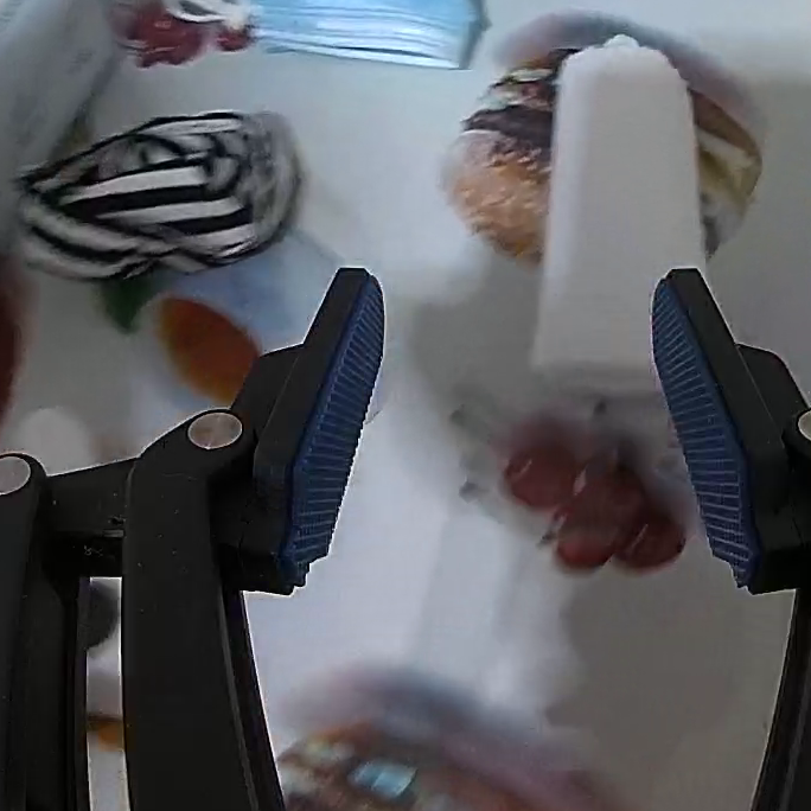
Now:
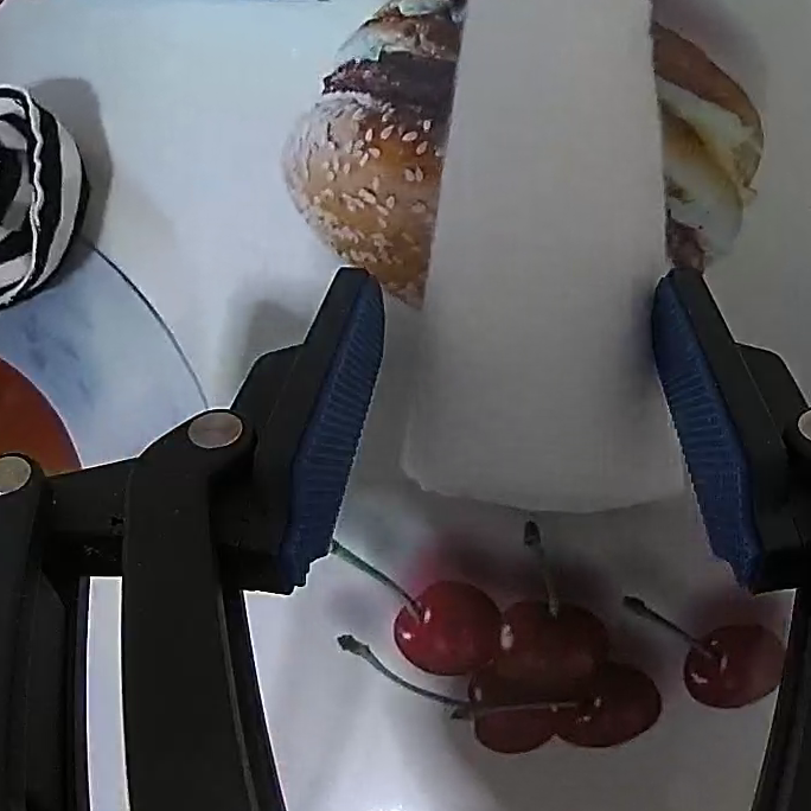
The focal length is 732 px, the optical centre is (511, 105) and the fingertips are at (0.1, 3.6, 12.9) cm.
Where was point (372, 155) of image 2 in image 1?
[499, 170]
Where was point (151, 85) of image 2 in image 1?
[334, 120]
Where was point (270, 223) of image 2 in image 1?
[427, 212]
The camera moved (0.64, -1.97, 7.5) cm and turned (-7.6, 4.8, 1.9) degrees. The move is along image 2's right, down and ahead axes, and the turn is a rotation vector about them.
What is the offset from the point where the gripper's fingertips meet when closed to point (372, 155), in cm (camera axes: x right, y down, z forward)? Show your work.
Same point in image 1: (499, 170)
Lens distortion: small
With the camera's turn undone = (499, 170) rotated by (7.6, -4.8, -1.9) degrees = (438, 74)
Disparity in y = 74 − 155 = -81 px
Pixels from centre = 74 − 105 = -31 px
Depth = (focal length × move down − pixels from centre × move ahead) ÷ disparity = (732 × (-1.97) − (-31) × 7.5) ÷ (-81) = (-1442.04 − (-232.5)) ÷ (-81) = -1209.54 ÷ (-81) = 14.9 cm
Right of the camera = (x − centre x) × depth ÷ focal length = (372 − 511) × 14.9 ÷ 732 = -2.8 cm
Down from the camera = (y − centre y) × depth ÷ focal length = (155 − 105) × 14.9 ÷ 732 = 1.0 cm
From the fingertips = (right, down, depth) − fingertips = (-2.8, 1.0, 14.9) − (0.1, 3.6, 12.9) = (-2.9, -2.6, 2.0) cm
If I closed now, would that point be between the fingertips? no
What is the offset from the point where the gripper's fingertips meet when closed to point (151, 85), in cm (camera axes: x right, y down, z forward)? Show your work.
Same point in image 1: (334, 120)
Lens distortion: too large to triangulate
Depth ≈ 16.0 cm
Right of the camera ≈ -8.6 cm
Down from the camera ≈ -0.5 cm
From the fingertips = (right, down, depth) − fingertips = (-8.6, -0.5, 16.0) − (0.1, 3.6, 12.9) = (-8.7, -4.1, 3.1) cm
If I closed now, would that point be between the fingertips? no
